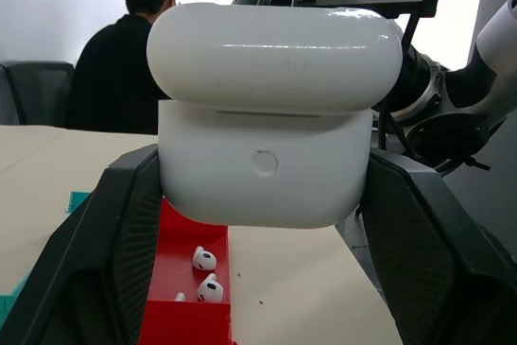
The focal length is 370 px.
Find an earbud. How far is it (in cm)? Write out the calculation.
Location: (204, 262)
Edge pixels: (193, 256), (216, 261)
Size in pixels = √((216 − 193)² + (261 − 256)²) = 24 px
Physical size ≈ 1.7 cm
Depth = focal length × physical size / size in pixels = 370 × 1.7 / 24 = 26.2 cm
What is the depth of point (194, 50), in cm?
7.3
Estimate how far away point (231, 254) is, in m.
0.31
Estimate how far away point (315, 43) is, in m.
0.07
